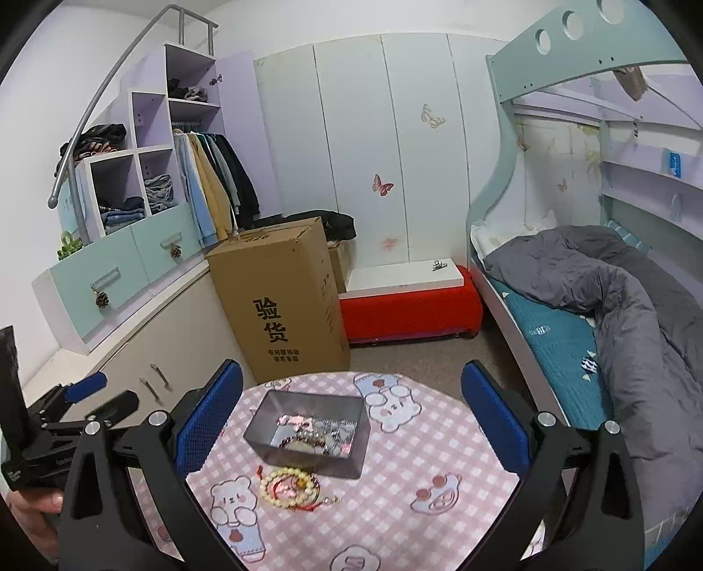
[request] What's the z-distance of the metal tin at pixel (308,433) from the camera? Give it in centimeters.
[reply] I'd say 35.0 centimeters.
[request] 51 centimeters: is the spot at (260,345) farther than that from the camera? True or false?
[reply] True.
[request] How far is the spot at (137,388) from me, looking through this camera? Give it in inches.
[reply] The depth is 23.5 inches.
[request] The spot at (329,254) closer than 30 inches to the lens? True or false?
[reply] False.
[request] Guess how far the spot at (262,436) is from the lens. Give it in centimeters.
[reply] The spot at (262,436) sits about 32.2 centimeters away.
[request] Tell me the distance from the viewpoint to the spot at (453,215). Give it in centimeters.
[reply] The spot at (453,215) sits about 149.7 centimeters away.
